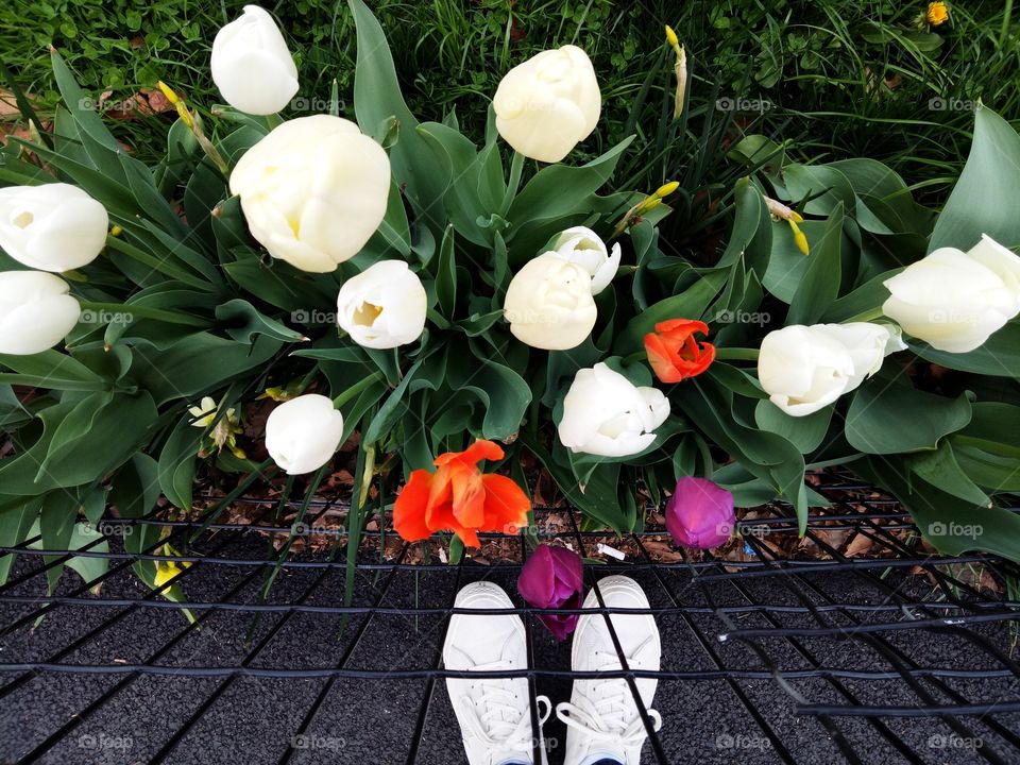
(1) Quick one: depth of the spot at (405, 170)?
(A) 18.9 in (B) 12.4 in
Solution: (A) 18.9 in
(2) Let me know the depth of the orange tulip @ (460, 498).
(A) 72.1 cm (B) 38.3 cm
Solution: (B) 38.3 cm
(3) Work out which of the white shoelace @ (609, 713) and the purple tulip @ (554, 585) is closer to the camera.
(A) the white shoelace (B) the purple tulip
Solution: (B) the purple tulip
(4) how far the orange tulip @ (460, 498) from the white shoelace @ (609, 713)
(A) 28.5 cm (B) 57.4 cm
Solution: (B) 57.4 cm
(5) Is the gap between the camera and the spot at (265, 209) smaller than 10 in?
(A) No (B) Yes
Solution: (A) No
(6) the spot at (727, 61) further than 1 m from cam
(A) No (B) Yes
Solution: (A) No
